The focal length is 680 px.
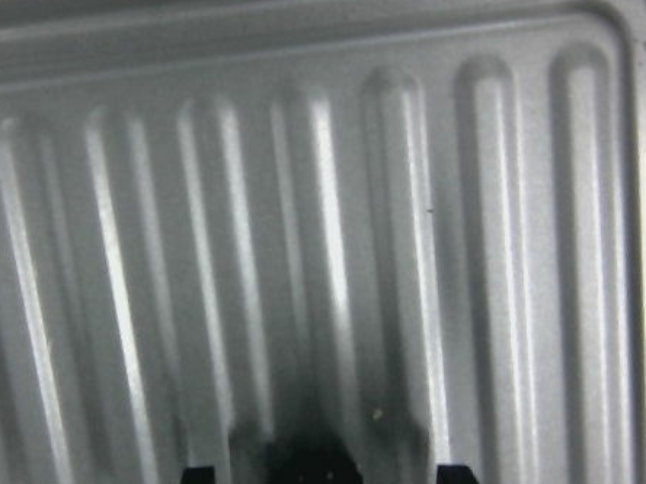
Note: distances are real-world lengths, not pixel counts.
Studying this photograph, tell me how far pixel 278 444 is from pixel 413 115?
81 mm

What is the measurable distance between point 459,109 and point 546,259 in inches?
1.54

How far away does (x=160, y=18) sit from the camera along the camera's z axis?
14.2 cm

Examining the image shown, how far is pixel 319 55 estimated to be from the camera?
14.6 cm

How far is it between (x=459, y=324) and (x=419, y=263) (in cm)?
1.7

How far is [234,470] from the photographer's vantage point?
0.520 ft

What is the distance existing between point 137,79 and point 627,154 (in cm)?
10.8

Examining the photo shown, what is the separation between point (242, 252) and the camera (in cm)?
15.1

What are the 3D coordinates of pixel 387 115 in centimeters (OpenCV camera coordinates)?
(1.4, -2.7, 14.9)

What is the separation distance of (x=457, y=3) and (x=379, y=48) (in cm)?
1.9

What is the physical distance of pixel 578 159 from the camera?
15.3 cm

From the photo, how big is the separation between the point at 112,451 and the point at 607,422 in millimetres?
117

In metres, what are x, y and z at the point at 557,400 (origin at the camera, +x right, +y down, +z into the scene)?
(0.055, 0.037, 0.161)

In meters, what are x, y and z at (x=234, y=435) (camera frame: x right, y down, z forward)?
(-0.021, 0.046, 0.157)

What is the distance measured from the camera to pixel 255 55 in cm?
14.5

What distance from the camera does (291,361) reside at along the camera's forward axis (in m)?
0.156

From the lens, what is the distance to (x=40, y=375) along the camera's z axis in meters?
0.152

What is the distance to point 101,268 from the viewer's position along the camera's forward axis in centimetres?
15.0
